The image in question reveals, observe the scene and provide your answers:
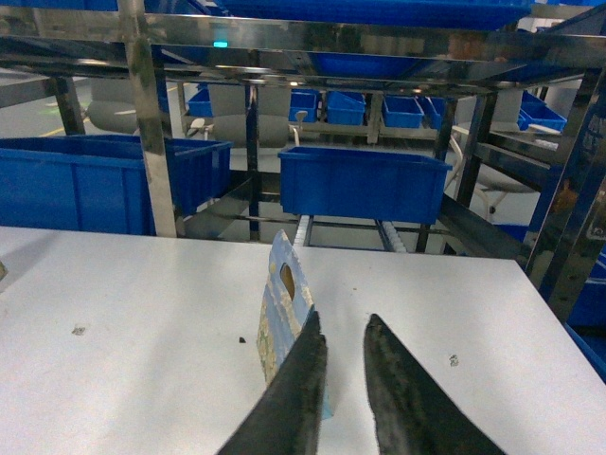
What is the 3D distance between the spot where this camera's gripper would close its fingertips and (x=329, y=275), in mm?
494

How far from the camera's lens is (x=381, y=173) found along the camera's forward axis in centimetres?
101.5

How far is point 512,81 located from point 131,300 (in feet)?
2.663

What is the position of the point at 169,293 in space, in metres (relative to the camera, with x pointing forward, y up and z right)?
(0.540, -0.081, -0.204)

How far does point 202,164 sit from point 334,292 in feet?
2.112

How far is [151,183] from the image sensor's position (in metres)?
0.627

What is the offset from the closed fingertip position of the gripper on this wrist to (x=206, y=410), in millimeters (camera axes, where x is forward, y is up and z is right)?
(281, -154, -115)

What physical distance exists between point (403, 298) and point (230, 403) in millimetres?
285

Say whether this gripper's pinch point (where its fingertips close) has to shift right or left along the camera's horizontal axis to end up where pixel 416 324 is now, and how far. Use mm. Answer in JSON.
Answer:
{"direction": "right", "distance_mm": 131}

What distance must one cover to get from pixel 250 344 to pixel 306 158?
655 millimetres

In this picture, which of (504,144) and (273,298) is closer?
(273,298)

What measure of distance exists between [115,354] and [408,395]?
0.457m

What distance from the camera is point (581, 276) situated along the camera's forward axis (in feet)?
2.260

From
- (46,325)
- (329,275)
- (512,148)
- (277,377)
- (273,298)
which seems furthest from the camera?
(512,148)

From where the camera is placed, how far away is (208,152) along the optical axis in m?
1.070

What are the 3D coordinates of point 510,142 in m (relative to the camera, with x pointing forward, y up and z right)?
(1.023, 0.256, 0.543)

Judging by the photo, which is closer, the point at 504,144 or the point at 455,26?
the point at 455,26

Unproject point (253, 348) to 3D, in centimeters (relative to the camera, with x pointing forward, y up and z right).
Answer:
(45.7, -13.5, -7.0)

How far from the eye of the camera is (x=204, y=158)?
3.429 feet

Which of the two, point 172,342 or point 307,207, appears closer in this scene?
point 172,342

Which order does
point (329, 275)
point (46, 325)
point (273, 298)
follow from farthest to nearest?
point (329, 275) > point (46, 325) > point (273, 298)

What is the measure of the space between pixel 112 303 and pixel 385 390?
531 mm

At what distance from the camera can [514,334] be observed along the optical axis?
19.58 inches

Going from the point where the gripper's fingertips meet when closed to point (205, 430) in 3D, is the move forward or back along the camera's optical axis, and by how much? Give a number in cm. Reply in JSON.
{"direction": "forward", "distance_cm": 26.2}

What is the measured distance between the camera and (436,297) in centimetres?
55.9

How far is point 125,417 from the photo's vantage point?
1.221ft

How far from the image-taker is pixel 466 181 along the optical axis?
122.2 centimetres
